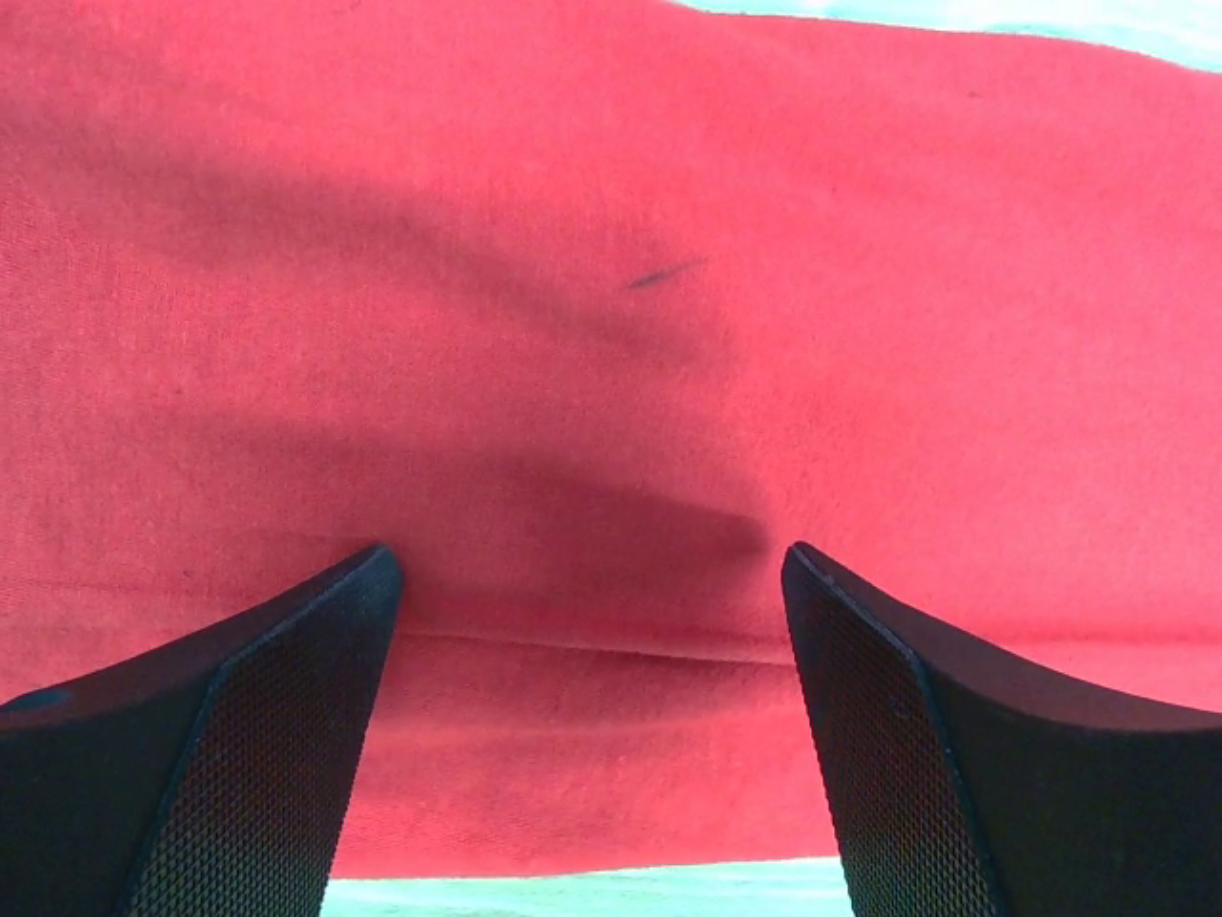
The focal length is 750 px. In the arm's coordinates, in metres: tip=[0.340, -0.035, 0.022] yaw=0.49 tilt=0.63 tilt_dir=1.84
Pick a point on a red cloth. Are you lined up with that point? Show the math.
Red cloth: at (587, 304)
Spot straight below the gripper: (582, 556)
Gap right in the image ~ 0.002 m
Gap up in the image ~ 0.050 m
Image right, in the arm's axes = (cos(yaw), sin(yaw)) = (cos(0.49), sin(0.49)) = (0.882, 0.471)
Image up, in the arm's axes = (-sin(yaw), cos(yaw)) = (-0.471, 0.882)
Move = gap right * image right + gap up * image up = 0.002 * (0.882, 0.471) + 0.050 * (-0.471, 0.882) = (-0.022, 0.045) m
Goal = tip + move = (0.340, -0.035) + (-0.022, 0.045) = (0.318, 0.010) m
Length of the move = sqrt((-0.022)**2 + 0.045**2) = 0.050 m
Lined up (within 0.02 m)? 0.050 >= 0.02, so no
